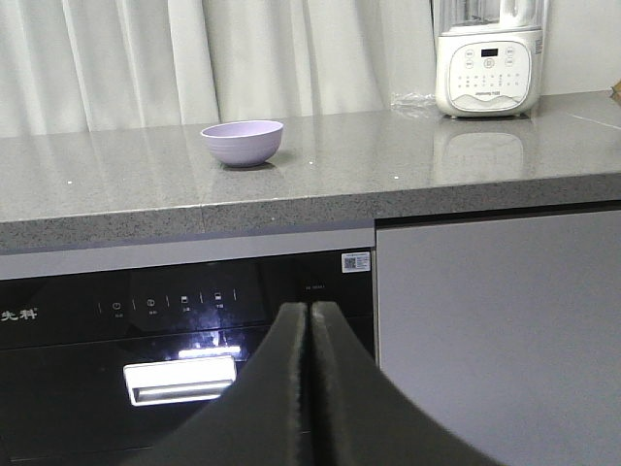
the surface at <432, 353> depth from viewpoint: 73.6 cm
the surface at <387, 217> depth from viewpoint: 63.2 cm
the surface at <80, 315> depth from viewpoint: 68.7 cm
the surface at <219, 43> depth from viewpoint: 117.5 cm
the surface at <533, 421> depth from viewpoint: 79.2 cm
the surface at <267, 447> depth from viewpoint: 6.2 cm
